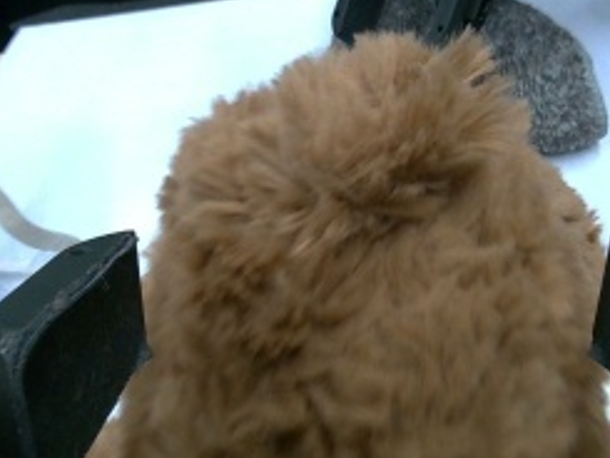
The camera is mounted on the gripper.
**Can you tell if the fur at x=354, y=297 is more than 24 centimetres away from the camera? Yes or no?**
no

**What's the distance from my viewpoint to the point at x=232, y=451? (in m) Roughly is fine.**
0.10

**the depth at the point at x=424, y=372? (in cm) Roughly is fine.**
10

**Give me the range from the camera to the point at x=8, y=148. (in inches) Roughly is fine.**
16

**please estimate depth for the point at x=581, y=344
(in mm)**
104

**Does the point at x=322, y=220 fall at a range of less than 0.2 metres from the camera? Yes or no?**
yes

